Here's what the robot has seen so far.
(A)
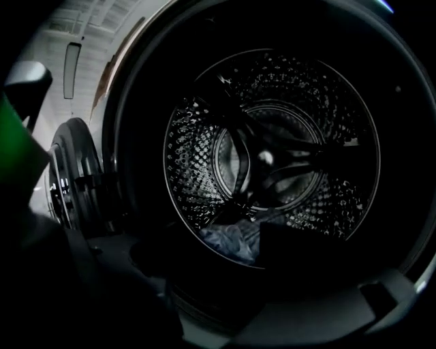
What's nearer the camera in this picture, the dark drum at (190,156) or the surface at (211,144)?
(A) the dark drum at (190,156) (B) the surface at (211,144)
(A) the dark drum at (190,156)
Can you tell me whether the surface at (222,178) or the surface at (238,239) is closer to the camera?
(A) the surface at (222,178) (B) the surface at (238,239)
(B) the surface at (238,239)
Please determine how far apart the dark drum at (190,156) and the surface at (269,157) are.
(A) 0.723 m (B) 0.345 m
(B) 0.345 m
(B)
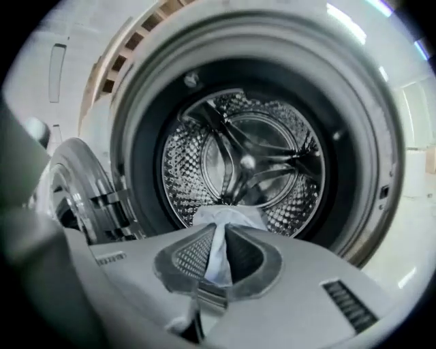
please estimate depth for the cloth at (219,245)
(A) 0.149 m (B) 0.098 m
(B) 0.098 m
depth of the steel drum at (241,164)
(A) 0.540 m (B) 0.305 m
(A) 0.540 m
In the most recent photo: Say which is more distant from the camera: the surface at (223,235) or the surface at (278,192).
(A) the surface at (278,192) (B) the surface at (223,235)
(A) the surface at (278,192)
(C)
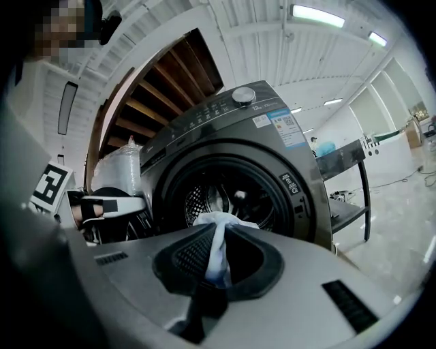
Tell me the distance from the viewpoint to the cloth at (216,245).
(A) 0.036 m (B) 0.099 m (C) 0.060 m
(B) 0.099 m
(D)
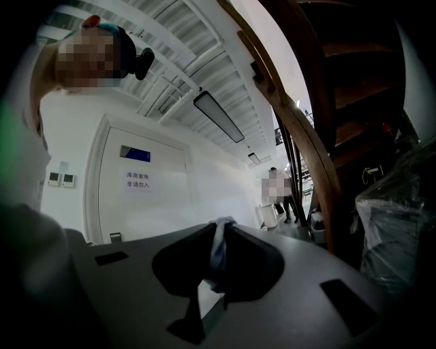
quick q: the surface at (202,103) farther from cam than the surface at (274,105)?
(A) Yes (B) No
(A) Yes
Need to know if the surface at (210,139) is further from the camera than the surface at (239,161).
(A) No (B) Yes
(A) No
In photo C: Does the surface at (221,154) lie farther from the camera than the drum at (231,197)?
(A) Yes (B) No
(B) No
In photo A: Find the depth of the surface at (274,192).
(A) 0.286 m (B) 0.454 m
(B) 0.454 m
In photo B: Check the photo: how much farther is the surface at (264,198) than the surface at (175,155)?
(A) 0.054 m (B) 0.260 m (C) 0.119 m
(C) 0.119 m
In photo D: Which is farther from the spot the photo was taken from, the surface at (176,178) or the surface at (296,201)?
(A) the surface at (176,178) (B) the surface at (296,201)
(B) the surface at (296,201)
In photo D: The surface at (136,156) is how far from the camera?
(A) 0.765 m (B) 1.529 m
(A) 0.765 m
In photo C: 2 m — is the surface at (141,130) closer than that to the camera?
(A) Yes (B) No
(A) Yes
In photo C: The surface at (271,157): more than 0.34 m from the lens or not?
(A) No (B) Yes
(A) No
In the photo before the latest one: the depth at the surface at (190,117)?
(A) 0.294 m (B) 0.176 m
(A) 0.294 m
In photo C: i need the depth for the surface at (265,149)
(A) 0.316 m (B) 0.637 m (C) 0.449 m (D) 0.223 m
(D) 0.223 m
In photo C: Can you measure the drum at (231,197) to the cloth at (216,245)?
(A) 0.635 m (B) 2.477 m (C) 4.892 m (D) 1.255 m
(A) 0.635 m
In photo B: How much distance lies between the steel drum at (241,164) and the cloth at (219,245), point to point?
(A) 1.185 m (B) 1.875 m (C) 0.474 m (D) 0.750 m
(C) 0.474 m
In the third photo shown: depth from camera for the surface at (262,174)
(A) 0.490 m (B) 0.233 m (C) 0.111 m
(B) 0.233 m
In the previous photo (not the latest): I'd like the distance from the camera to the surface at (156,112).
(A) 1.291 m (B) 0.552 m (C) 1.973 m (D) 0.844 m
(A) 1.291 m
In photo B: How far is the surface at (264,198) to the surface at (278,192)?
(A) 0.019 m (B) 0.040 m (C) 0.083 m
(C) 0.083 m
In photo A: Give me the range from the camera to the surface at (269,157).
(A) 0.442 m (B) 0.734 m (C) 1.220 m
(A) 0.442 m
